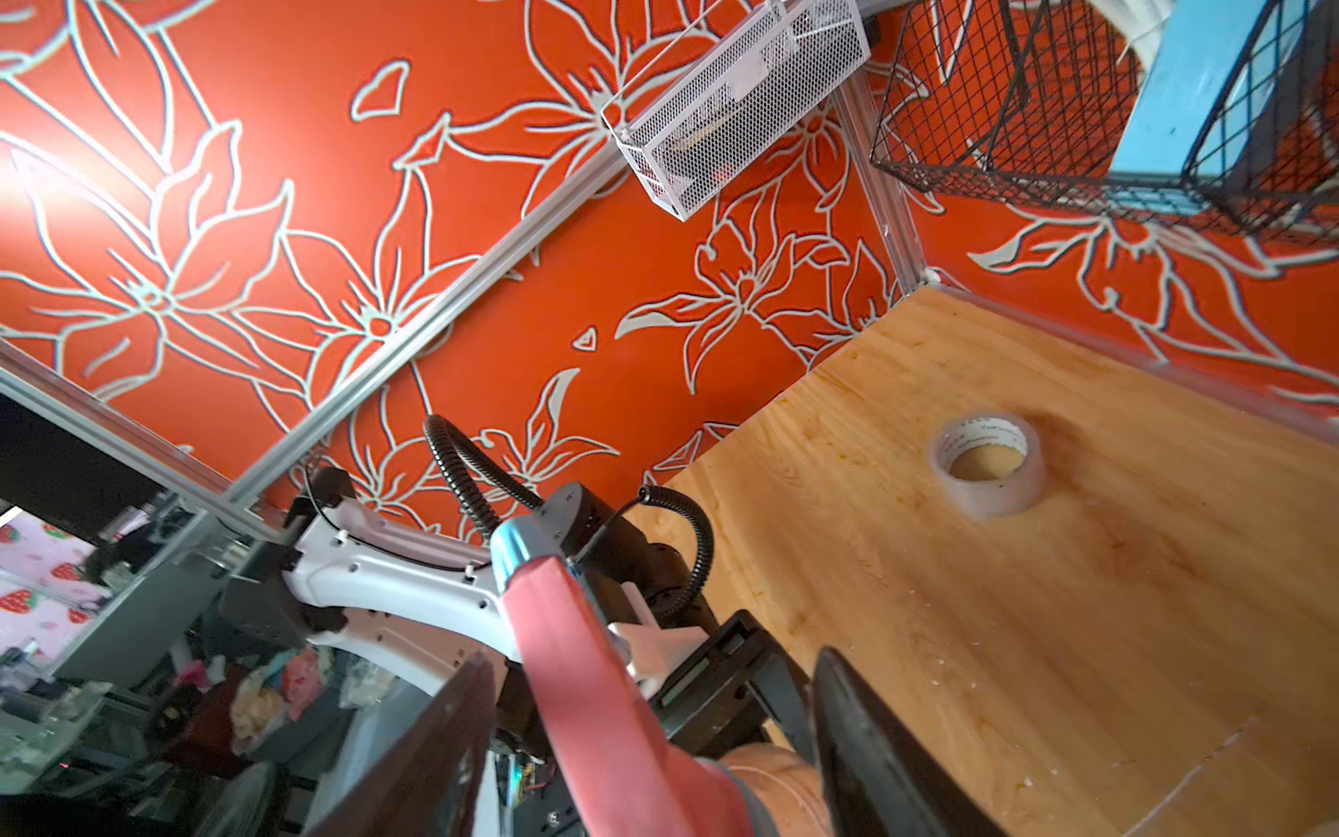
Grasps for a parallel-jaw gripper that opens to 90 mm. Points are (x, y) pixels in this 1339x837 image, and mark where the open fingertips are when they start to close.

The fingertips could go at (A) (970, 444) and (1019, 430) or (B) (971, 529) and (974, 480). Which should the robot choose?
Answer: B

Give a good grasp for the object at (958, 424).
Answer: [[991, 455], [1051, 436]]

